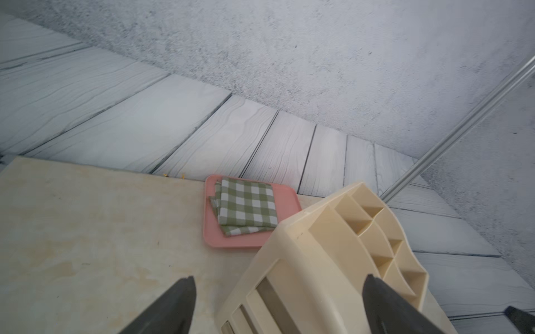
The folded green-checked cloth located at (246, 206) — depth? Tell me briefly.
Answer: Close to 0.509 m.
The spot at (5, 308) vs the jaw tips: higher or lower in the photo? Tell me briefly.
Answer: In the photo, the spot at (5, 308) appears lower than the jaw tips.
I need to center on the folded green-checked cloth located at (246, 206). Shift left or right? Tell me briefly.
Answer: I'm going with left.
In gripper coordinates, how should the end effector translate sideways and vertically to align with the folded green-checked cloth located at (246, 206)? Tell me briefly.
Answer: Move the gripper 0.073 m left and 0.210 m down.
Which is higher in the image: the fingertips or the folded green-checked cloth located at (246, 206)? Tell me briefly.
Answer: The folded green-checked cloth located at (246, 206) is higher in the image.
